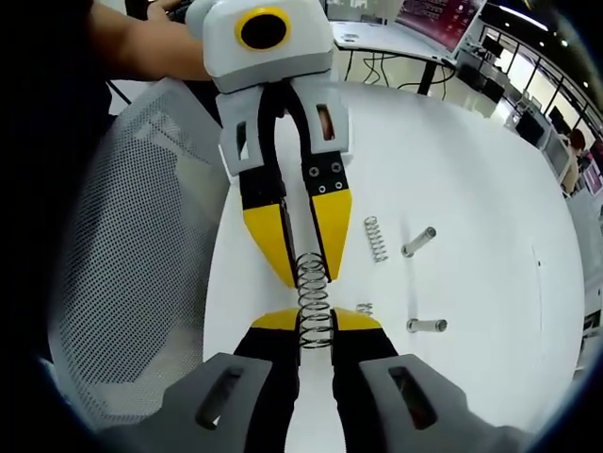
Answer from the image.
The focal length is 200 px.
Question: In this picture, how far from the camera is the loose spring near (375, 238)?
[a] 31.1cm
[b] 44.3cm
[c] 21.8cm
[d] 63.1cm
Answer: c

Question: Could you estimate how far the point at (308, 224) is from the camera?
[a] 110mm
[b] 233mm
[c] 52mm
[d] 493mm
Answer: b

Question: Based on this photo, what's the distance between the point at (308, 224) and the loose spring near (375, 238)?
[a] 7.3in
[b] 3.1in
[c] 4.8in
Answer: b

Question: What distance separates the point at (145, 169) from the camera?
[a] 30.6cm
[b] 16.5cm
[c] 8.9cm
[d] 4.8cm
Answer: b

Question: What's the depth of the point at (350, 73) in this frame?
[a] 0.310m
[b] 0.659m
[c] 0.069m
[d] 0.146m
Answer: b

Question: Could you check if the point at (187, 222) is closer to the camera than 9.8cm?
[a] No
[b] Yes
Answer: a

